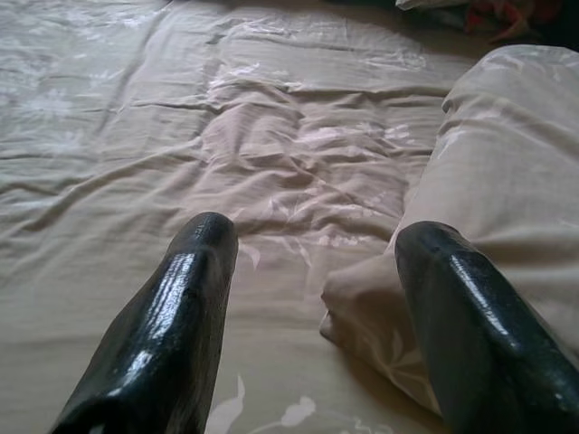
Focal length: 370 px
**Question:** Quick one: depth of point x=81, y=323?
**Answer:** That's 32.6 centimeters.

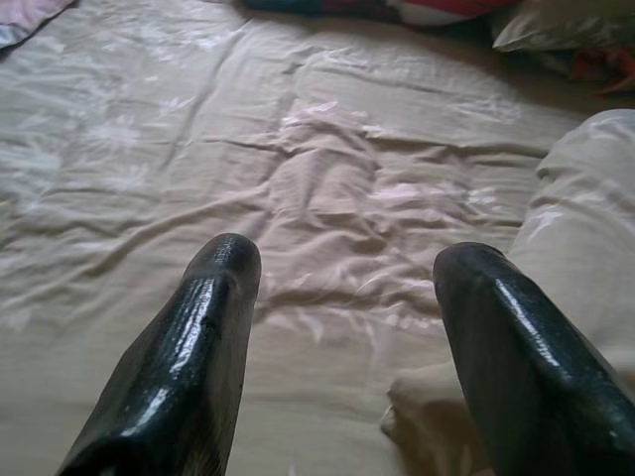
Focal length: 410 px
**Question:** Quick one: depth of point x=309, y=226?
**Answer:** That's 49.6 centimeters.

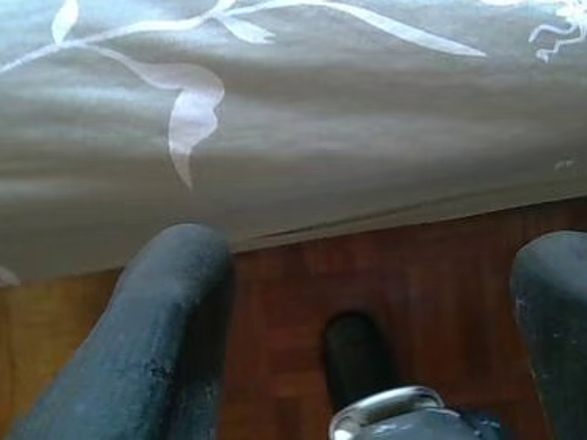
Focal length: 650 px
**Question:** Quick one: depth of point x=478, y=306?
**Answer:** That's 67.7 centimeters.

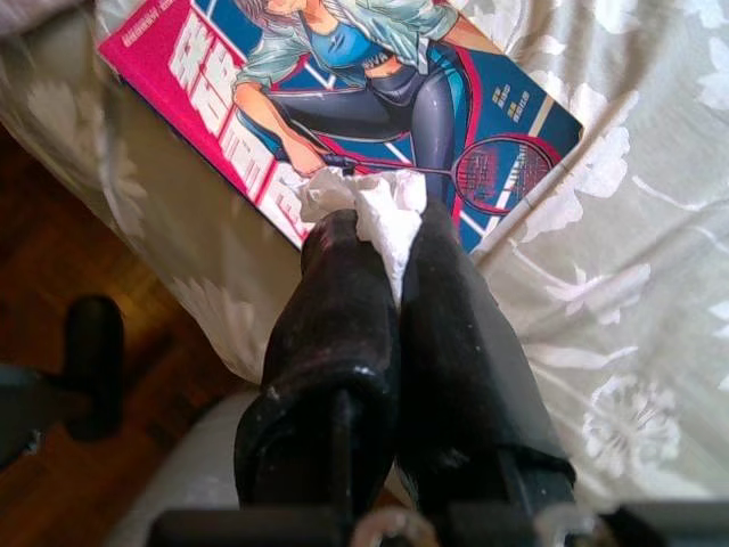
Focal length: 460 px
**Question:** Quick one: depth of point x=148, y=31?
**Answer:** That's 22.1 centimeters.

